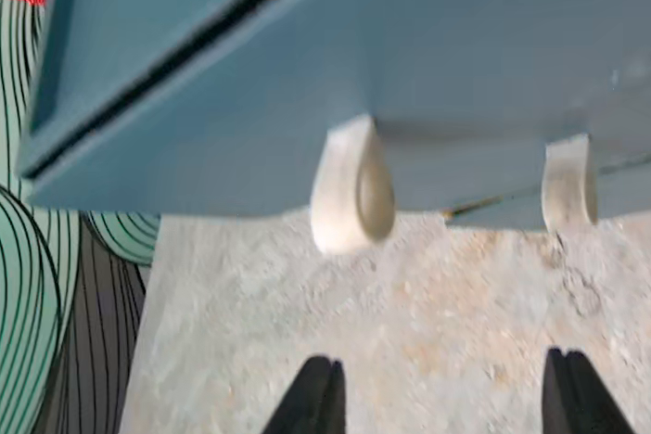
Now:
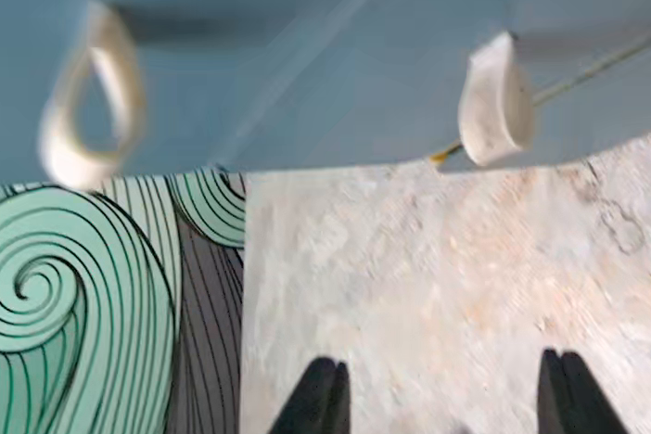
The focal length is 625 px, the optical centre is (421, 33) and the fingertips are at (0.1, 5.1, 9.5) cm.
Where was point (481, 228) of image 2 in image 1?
[440, 277]
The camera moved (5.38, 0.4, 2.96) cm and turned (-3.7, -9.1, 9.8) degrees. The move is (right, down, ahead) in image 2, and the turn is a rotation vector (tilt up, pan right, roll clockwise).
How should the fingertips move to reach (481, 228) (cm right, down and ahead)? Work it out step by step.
Match in image 1: (440, 277)
Lens distortion: small
Corrected for the turn = (440, 277) rotated by (3.7, 9.1, -9.8) degrees = (577, 221)
Disparity in x = 577 - 481 = 96 px
Pixels from centre = 577 - 421 = 156 px
Depth = (focal length × move right - pixels from centre × move ahead) / disparity = (625 × 5.38 - 156 × 2.96) / 96 = (3362.5 - 461.76) / 96 = 2900.74 / 96 = 30.2 cm
Right of the camera ≈ 2.9 cm
Down from the camera ≈ 8.8 cm
From the fingertips = (right, down, depth) - fingertips = (2.9, 8.8, 30.2) - (0.1, 5.1, 9.5) = (2.8, 3.7, 20.7) cm
Between the fingers? no
